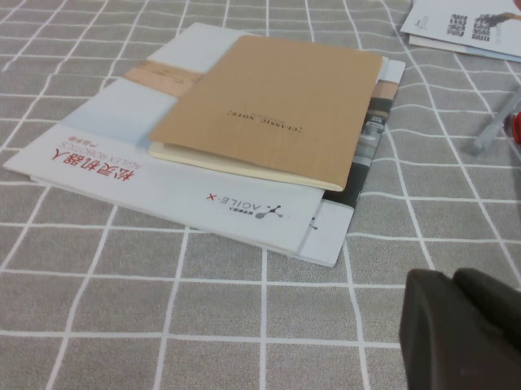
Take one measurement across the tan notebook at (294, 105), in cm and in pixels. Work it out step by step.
Real span ≈ 14.1 cm
Edge pixels: (199, 81), (361, 123)
Span in the image = √((361 − 199)² + (123 − 81)²) = 167 px
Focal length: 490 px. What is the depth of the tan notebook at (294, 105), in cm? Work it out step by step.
Depth = focal length × real span ÷ span in the image = 490 × 14.1 ÷ 167 = 41.4 cm
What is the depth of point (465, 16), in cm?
58.6
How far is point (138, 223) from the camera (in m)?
0.31
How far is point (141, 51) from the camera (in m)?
0.49
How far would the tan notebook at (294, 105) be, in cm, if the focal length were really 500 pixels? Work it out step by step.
Depth = focal length × real span ÷ span in the image = 500 × 14.1 ÷ 167 = 42.2 cm
